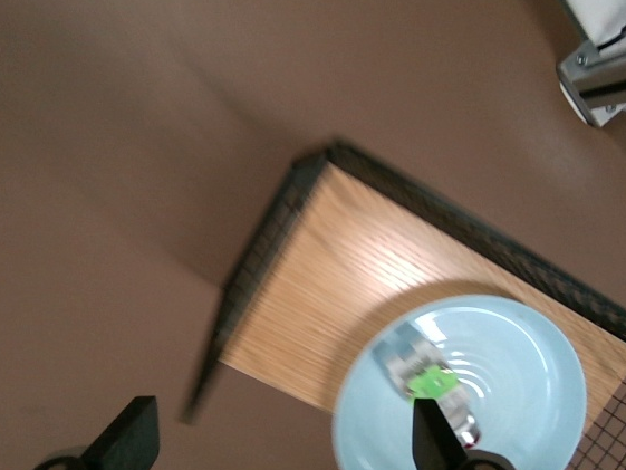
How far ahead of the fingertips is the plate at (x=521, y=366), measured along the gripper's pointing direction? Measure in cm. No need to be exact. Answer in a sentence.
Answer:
To be level with the plate at (x=521, y=366), the gripper must still advance 15 cm.
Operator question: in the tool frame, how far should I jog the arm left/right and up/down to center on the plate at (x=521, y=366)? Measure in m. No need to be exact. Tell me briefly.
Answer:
It's 0.17 m to the right and 0.03 m down.
